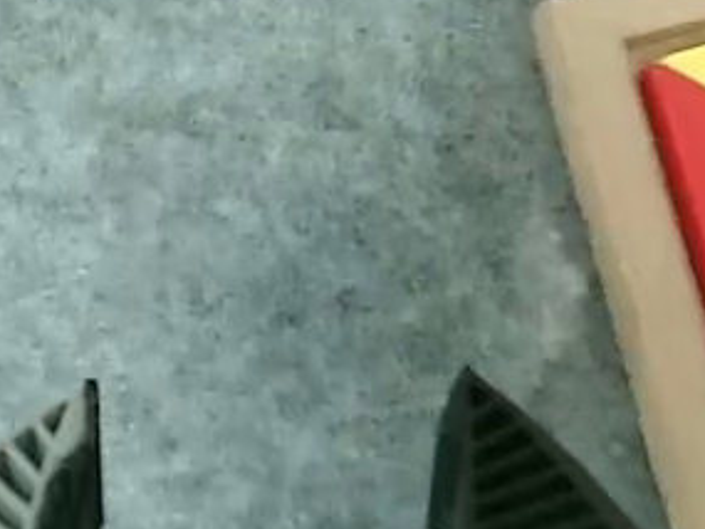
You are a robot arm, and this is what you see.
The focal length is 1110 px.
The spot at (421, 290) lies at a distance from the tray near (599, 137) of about 0.037 meters.
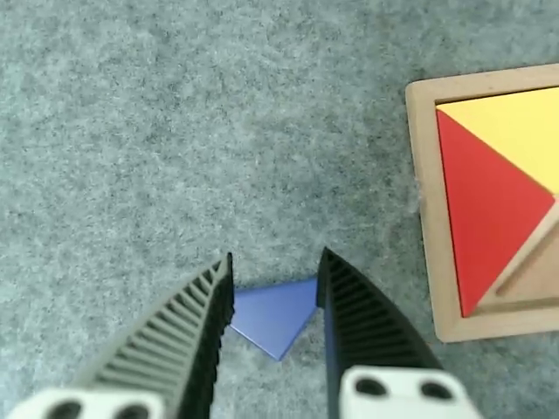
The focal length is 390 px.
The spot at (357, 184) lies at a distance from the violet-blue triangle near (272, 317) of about 0.076 meters.
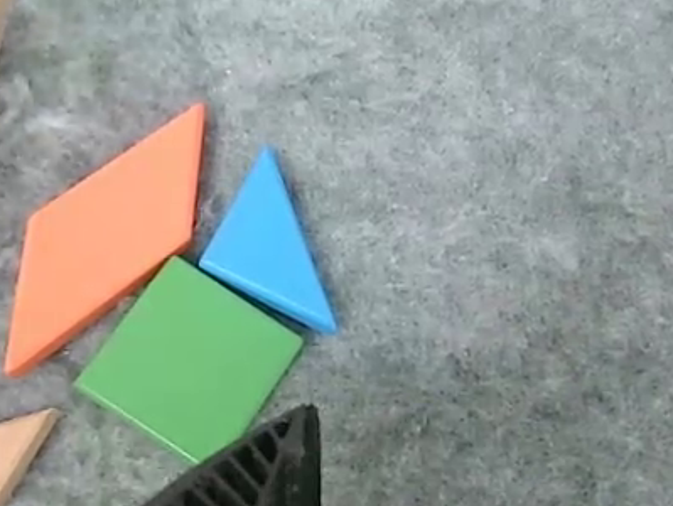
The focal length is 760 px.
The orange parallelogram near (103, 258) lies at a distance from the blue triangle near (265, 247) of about 0.036 meters.
